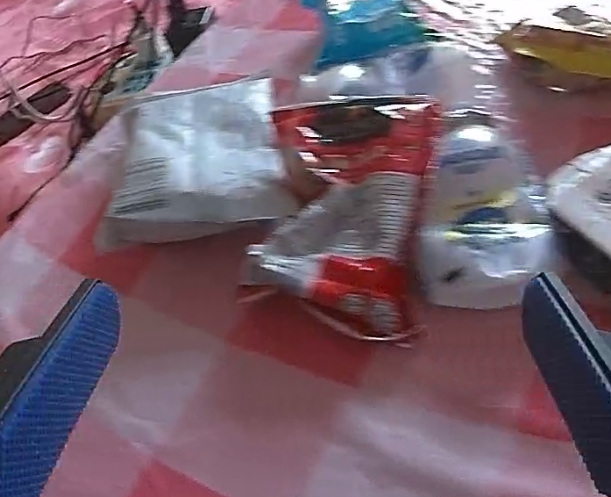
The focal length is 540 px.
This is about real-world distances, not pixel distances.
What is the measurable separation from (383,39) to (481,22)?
8.0 centimetres

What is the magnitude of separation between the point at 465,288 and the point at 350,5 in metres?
0.195

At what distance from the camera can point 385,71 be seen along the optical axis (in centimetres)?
26.7

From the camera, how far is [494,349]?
0.182 metres

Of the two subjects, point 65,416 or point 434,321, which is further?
point 434,321

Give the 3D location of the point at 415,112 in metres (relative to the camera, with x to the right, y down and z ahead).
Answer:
(0.047, -0.057, 0.221)

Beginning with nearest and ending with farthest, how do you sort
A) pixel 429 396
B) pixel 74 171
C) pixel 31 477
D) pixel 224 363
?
pixel 31 477, pixel 429 396, pixel 224 363, pixel 74 171

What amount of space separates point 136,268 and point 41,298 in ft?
0.179

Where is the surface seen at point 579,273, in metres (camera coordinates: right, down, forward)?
(0.103, 0.013, 0.188)

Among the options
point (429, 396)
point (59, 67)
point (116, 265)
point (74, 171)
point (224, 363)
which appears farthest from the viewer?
point (59, 67)

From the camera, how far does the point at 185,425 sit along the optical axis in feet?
0.632

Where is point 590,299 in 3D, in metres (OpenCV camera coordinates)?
(0.105, 0.023, 0.182)

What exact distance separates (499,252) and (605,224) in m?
0.041

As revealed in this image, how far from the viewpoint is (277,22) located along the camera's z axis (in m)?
0.365

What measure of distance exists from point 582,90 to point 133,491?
10.82 inches

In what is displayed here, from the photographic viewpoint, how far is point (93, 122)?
1.674ft

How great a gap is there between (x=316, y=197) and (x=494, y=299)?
8.1cm

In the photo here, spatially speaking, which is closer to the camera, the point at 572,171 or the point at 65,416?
the point at 65,416

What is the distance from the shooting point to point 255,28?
36.6 centimetres

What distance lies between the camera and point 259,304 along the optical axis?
21.9 centimetres

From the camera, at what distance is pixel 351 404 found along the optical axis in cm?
18.4

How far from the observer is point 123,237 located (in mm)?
232

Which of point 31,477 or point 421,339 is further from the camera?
point 421,339
